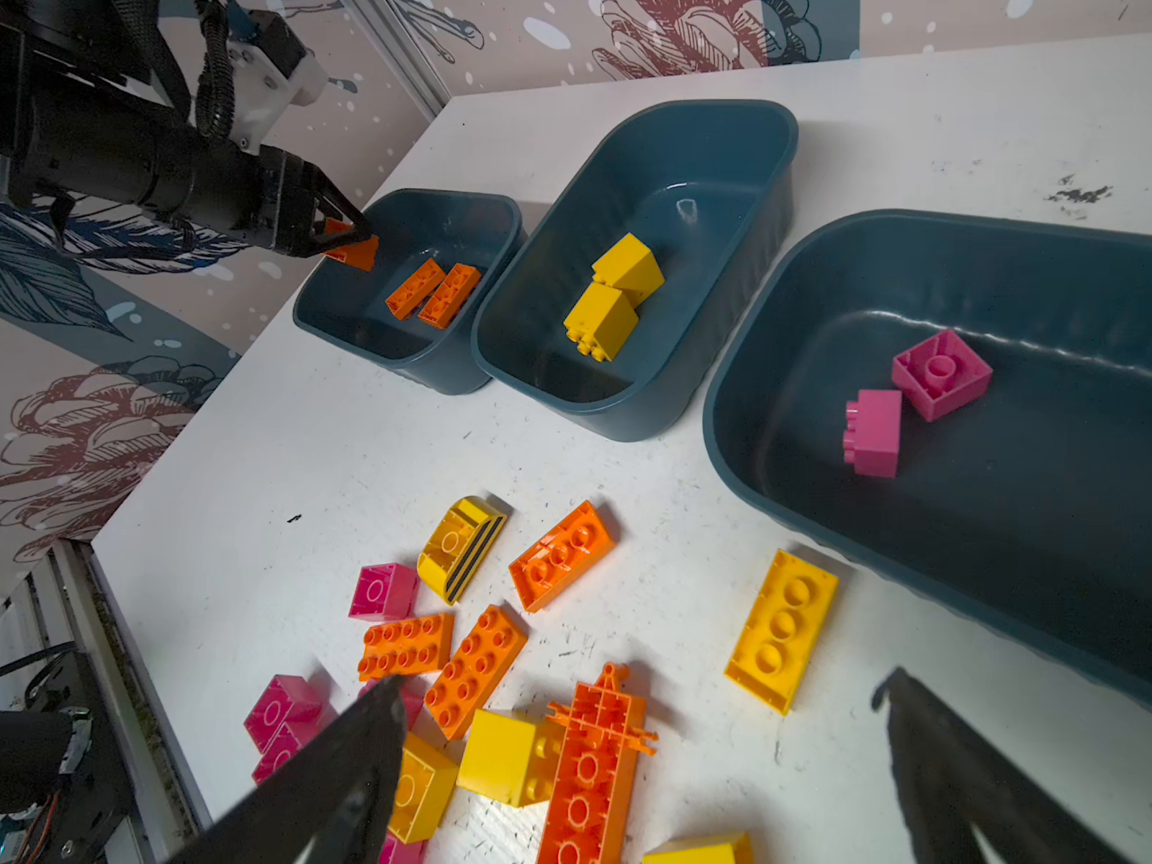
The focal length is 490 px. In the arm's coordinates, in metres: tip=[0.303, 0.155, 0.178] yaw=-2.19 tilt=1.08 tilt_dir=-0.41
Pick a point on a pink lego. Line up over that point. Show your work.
Pink lego: pixel (939, 373)
Spot straight below the gripper: (776, 730)
Offset right in the picture: about 0.110 m
Offset up in the picture: about 0.147 m
Picture right, in the arm's axes = (cos(yaw), sin(yaw)) = (cos(-2.19), sin(-2.19)) = (-0.580, -0.814)
Picture up, in the arm's axes = (-sin(yaw), cos(yaw)) = (0.814, -0.580)
Move = offset right * picture right + offset up * picture up = 0.110 * (-0.580, -0.814) + 0.147 * (0.814, -0.580) = (0.056, -0.175) m
Target = tip + move = (0.303, 0.155) + (0.056, -0.175) = (0.359, -0.020) m
Distance to move = sqrt(0.056^2 + (-0.175)^2) = 0.184 m
Lined up before the move (within 0.02 m)? 0.184 >= 0.02, so no
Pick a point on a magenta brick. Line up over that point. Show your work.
Magenta brick: pixel (383, 601)
Spot straight below the gripper: (776, 730)
Offset right in the picture: about -0.243 m
Offset up in the picture: about 0.075 m
Picture right, in the arm's axes = (cos(yaw), sin(yaw)) = (cos(-2.19), sin(-2.19)) = (-0.580, -0.814)
Picture up, in the arm's axes = (-sin(yaw), cos(yaw)) = (0.814, -0.580)
Move = offset right * picture right + offset up * picture up = -0.243 * (-0.580, -0.814) + 0.075 * (0.814, -0.580) = (0.202, 0.154) m
Target = tip + move = (0.303, 0.155) + (0.202, 0.154) = (0.505, 0.309) m
Distance to move = sqrt(0.202^2 + 0.154^2) = 0.254 m
Lined up before the move (within 0.02 m)? 0.254 >= 0.02, so no
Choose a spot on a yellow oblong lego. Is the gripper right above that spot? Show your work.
Yellow oblong lego: pixel (767, 667)
Spot straight below the gripper: (776, 730)
Offset right in the picture: about 0.001 m
Offset up in the picture: about 0.024 m
Picture right, in the arm's axes = (cos(yaw), sin(yaw)) = (cos(-2.19), sin(-2.19)) = (-0.580, -0.814)
Picture up, in the arm's axes = (-sin(yaw), cos(yaw)) = (0.814, -0.580)
Move = offset right * picture right + offset up * picture up = 0.001 * (-0.580, -0.814) + 0.024 * (0.814, -0.580) = (0.019, -0.015) m
Target = tip + move = (0.303, 0.155) + (0.019, -0.015) = (0.322, 0.140) m
Distance to move = sqrt(0.019^2 + (-0.015)^2) = 0.024 m
Lined up (within 0.02 m)? 0.024 >= 0.02, so no
